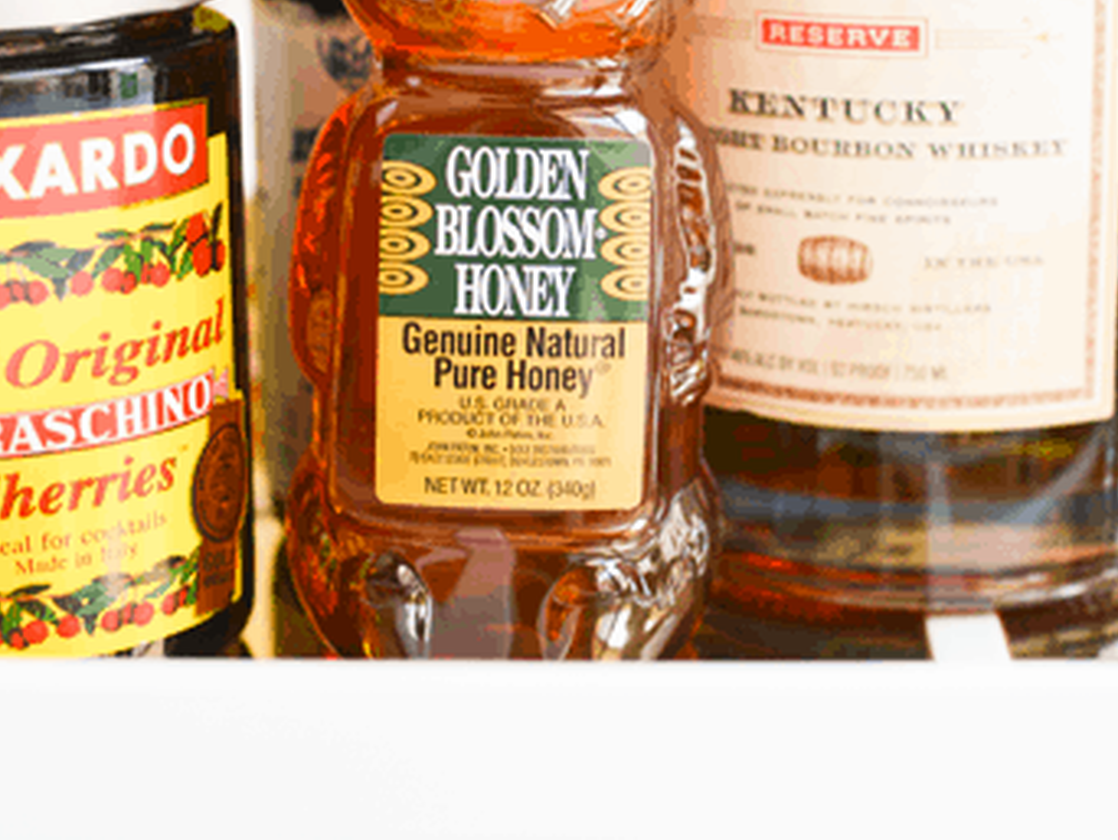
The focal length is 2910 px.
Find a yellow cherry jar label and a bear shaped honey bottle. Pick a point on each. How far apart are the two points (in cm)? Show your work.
Yellow cherry jar label: pixel (37, 384), depth ≈ 41.1 cm
Bear shaped honey bottle: pixel (514, 155), depth ≈ 42.0 cm
Gap across the image ≈ 7.4 cm
Depth gap = 42.0 − 41.1 = 0.9 cm
Distance = √(gap across the image² + depth gap²) = √(7.4² + 0.9²) = 7.5 cm
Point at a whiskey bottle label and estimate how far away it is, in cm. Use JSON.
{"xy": [920, 76], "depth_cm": 45.1}
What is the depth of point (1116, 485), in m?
0.482
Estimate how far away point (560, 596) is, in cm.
43.4
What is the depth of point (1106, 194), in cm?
46.4
